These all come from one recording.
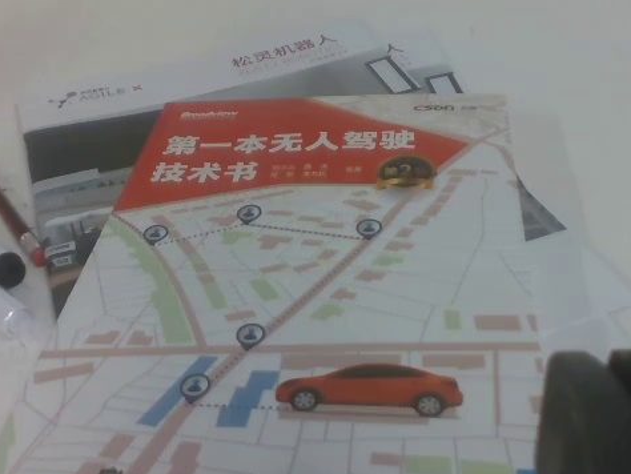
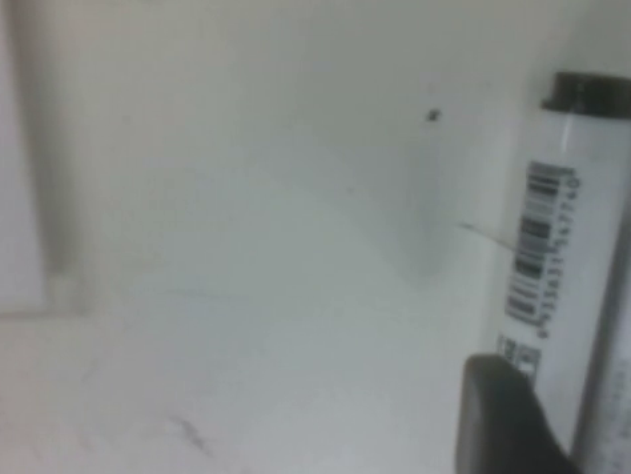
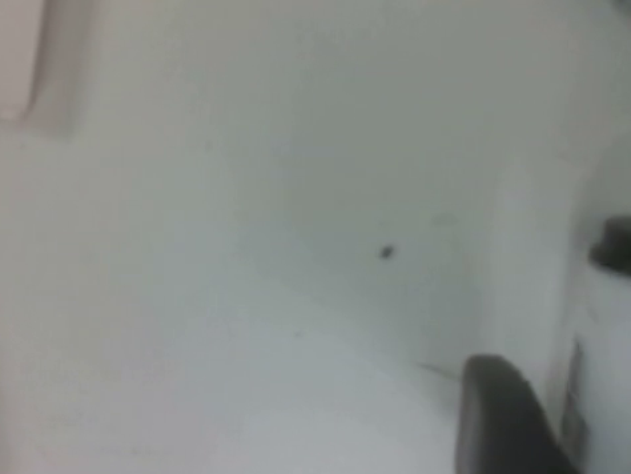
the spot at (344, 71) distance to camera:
108 millimetres
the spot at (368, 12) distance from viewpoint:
107 millimetres
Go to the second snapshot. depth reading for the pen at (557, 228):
130 millimetres
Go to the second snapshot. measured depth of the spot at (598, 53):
128 millimetres
